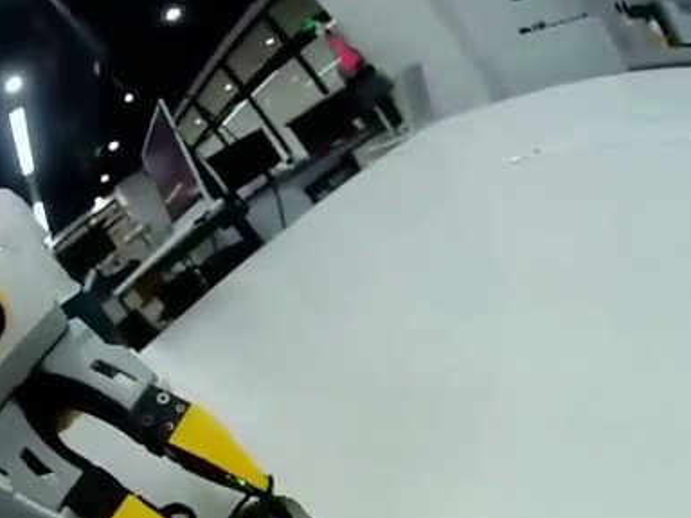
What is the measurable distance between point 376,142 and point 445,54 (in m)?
0.688

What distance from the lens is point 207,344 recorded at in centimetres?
40.3

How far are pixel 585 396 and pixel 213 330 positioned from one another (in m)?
0.411

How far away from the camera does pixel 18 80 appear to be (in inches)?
62.67

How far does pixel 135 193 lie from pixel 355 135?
2.774 m

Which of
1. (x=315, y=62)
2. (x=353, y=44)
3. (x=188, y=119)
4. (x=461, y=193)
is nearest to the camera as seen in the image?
(x=461, y=193)

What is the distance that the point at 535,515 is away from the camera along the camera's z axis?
9.8cm

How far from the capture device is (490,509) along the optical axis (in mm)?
108

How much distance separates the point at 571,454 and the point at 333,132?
2772 millimetres

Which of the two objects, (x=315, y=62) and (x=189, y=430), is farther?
(x=315, y=62)

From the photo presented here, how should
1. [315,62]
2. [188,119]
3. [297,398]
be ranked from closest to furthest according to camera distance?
[297,398] < [315,62] < [188,119]

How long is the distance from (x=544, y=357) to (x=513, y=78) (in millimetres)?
1904

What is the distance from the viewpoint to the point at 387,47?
1914 millimetres

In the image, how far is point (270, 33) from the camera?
2.933m

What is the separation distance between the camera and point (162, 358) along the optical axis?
17.58 inches

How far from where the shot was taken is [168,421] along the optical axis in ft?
0.446

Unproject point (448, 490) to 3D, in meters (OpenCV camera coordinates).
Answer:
(0.045, 0.086, 0.125)

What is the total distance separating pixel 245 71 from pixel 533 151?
352.9 cm

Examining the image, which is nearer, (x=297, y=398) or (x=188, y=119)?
(x=297, y=398)

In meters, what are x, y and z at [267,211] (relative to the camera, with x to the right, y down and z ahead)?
(-0.416, -0.266, 2.042)

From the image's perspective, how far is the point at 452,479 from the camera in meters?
0.129

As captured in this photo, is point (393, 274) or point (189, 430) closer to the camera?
point (189, 430)

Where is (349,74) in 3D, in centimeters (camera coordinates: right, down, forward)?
(8.2, -115.2, 217.8)
